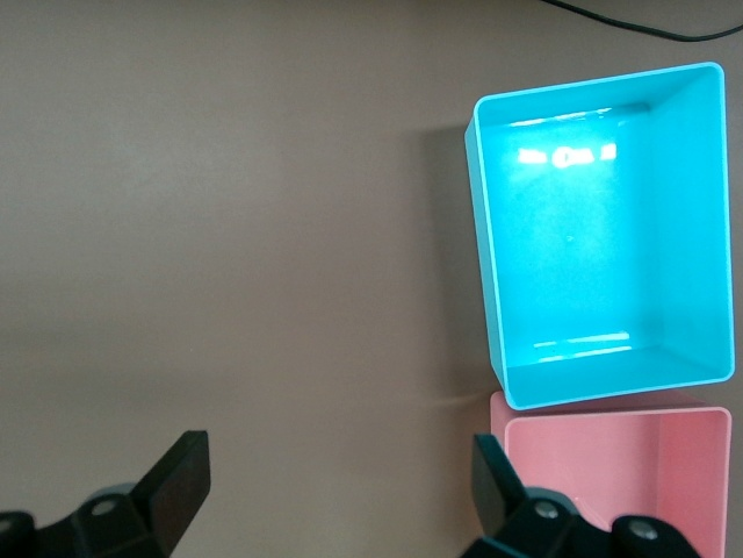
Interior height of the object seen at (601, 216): 101 mm
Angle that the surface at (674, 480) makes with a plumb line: 8 deg
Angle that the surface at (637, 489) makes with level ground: 0 deg
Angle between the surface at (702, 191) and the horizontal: 88 deg
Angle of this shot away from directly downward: 6 deg
